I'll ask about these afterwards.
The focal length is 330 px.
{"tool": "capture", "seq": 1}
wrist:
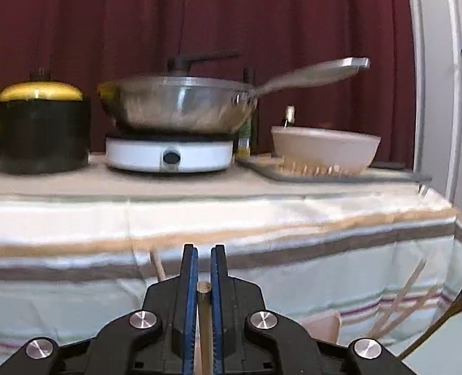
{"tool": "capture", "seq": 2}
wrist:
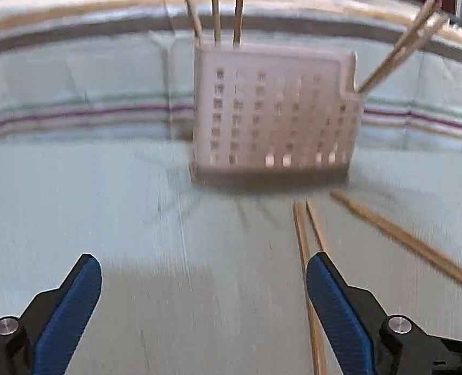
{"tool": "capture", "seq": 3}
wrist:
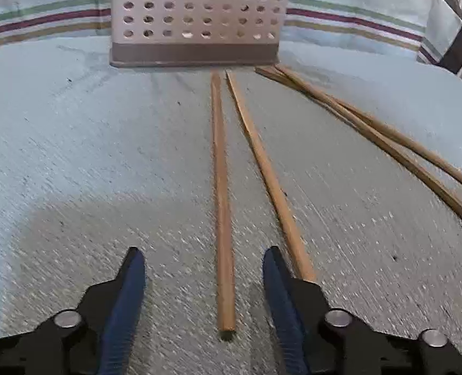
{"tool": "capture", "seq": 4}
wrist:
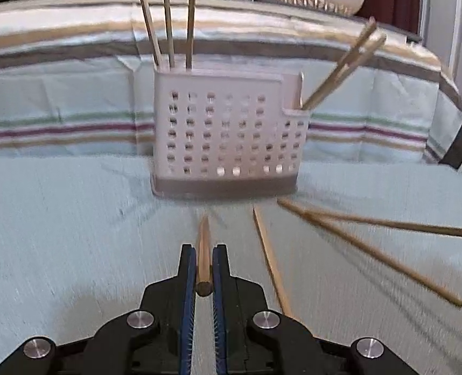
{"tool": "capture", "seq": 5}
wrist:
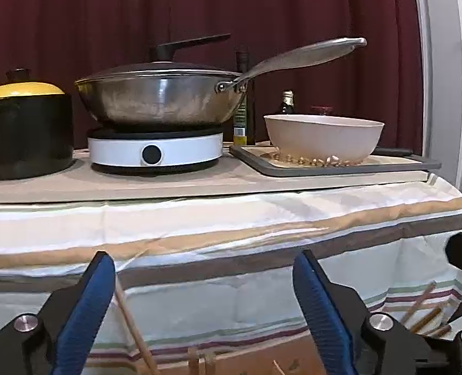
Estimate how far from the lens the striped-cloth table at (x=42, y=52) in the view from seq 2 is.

approx. 434mm

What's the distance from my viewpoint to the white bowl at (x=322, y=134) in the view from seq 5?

approx. 518mm

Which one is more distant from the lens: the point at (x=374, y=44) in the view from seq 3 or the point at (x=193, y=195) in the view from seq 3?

the point at (x=374, y=44) in the view from seq 3

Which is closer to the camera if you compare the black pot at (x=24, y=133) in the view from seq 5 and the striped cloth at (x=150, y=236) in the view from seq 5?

the striped cloth

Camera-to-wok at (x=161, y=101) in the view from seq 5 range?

approx. 471mm

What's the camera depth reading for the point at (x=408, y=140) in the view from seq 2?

approx. 581mm

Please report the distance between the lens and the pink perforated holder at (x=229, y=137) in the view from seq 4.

approx. 363mm

